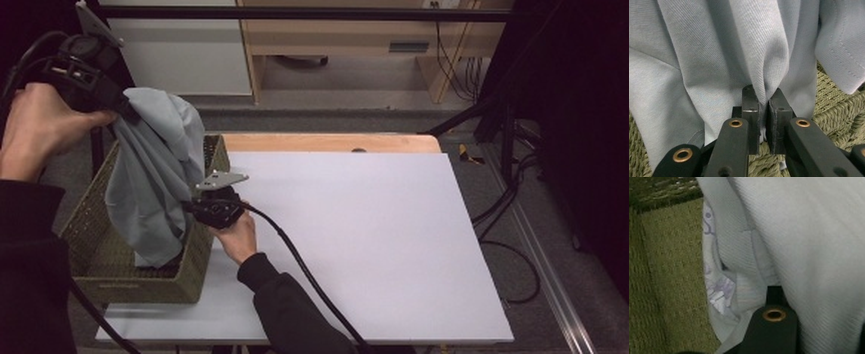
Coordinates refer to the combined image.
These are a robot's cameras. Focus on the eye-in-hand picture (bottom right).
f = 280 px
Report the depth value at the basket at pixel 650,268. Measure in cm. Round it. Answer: 46 centimetres
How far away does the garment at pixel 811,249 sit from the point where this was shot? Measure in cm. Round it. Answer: 8 centimetres
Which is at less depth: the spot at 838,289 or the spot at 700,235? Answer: The spot at 838,289
